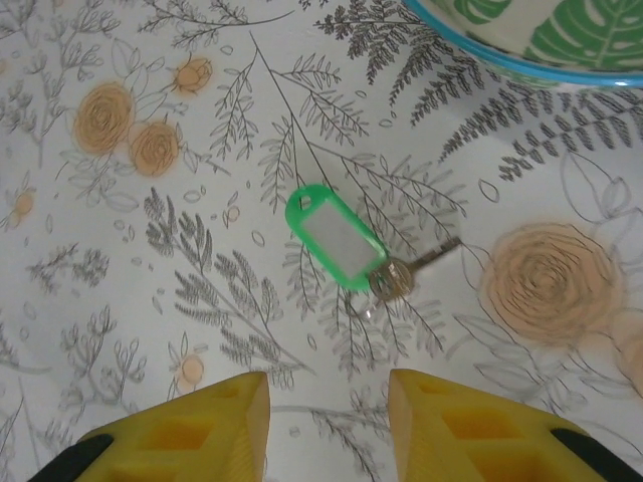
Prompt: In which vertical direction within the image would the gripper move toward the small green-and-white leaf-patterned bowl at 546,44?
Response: up

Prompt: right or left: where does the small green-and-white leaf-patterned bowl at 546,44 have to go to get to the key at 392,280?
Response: left

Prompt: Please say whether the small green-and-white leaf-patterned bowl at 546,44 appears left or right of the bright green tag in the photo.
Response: right

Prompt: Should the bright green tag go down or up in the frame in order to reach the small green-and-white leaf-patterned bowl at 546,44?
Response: up

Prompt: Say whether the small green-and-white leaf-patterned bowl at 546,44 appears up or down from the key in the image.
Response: up

